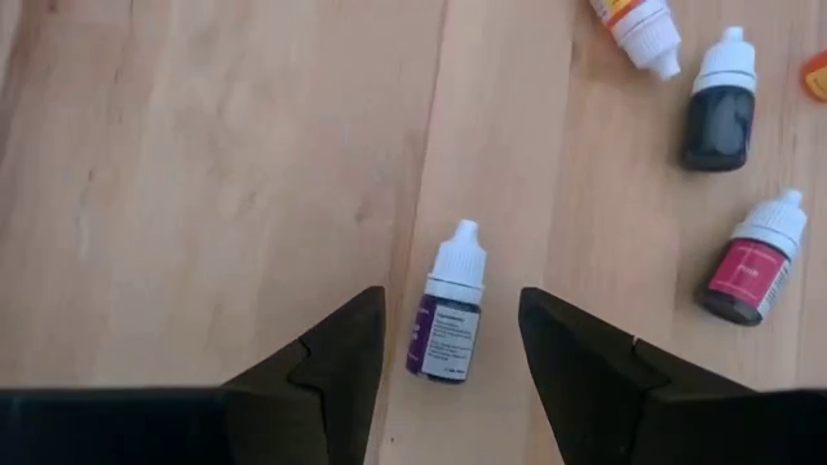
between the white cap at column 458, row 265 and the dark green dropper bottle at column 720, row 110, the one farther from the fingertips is the dark green dropper bottle.
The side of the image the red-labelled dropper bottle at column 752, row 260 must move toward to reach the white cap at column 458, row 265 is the left.
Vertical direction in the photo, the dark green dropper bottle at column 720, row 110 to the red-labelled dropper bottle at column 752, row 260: down.
